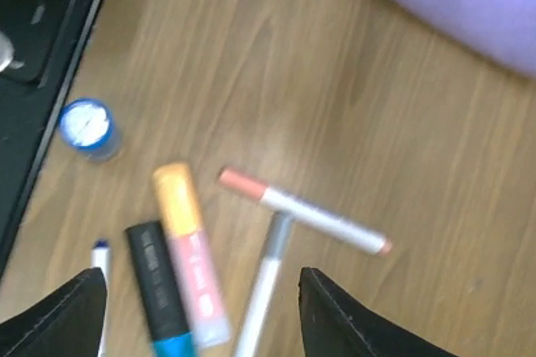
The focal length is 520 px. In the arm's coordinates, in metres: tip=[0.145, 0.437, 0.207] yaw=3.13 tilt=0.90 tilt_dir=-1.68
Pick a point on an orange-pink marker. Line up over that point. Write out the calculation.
Orange-pink marker: at (194, 252)
Where the gripper would land: (178, 251)
Gap right in the image ≈ 0.009 m
Gap up in the image ≈ -0.001 m
Image right, in the arm's axes = (cos(yaw), sin(yaw)) = (cos(3.13), sin(3.13)) = (-1.000, 0.012)
Image up, in the arm's axes = (-sin(yaw), cos(yaw)) = (-0.012, -1.000)
Move = gap right * image right + gap up * image up = 0.009 * (-1.000, 0.012) + (-0.001) * (-0.012, -1.000) = (-0.009, 0.001) m
Target = tip + move = (0.145, 0.437) + (-0.009, 0.001) = (0.136, 0.438) m
Length of the move = sqrt((-0.009)^2 + 0.001^2) = 0.009 m
Lined up before the move (within 0.02 m)? 0.009 < 0.02, so yes
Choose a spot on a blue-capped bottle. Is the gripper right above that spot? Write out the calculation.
Blue-capped bottle: at (88, 126)
Where the gripper would land: (178, 251)
Gap right in the image ≈ -0.049 m
Gap up in the image ≈ 0.069 m
Image right, in the arm's axes = (cos(yaw), sin(yaw)) = (cos(3.13), sin(3.13)) = (-1.000, 0.012)
Image up, in the arm's axes = (-sin(yaw), cos(yaw)) = (-0.012, -1.000)
Move = gap right * image right + gap up * image up = -0.049 * (-1.000, 0.012) + 0.069 * (-0.012, -1.000) = (0.048, -0.070) m
Target = tip + move = (0.145, 0.437) + (0.048, -0.070) = (0.193, 0.367) m
Length of the move = sqrt(0.048^2 + (-0.070)^2) = 0.085 m
Lined up (within 0.02 m)? 0.085 >= 0.02, so no
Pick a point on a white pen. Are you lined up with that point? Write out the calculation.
White pen: at (254, 304)
Where the gripper would land: (178, 251)
Gap right in the image ≈ 0.047 m
Gap up in the image ≈ -0.035 m
Image right, in the arm's axes = (cos(yaw), sin(yaw)) = (cos(3.13), sin(3.13)) = (-1.000, 0.012)
Image up, in the arm's axes = (-sin(yaw), cos(yaw)) = (-0.012, -1.000)
Move = gap right * image right + gap up * image up = 0.047 * (-1.000, 0.012) + (-0.035) * (-0.012, -1.000) = (-0.047, 0.036) m
Target = tip + move = (0.145, 0.437) + (-0.047, 0.036) = (0.098, 0.473) m
Length of the move = sqrt((-0.047)^2 + 0.036^2) = 0.059 m
Lined up (within 0.02 m)? 0.059 >= 0.02, so no
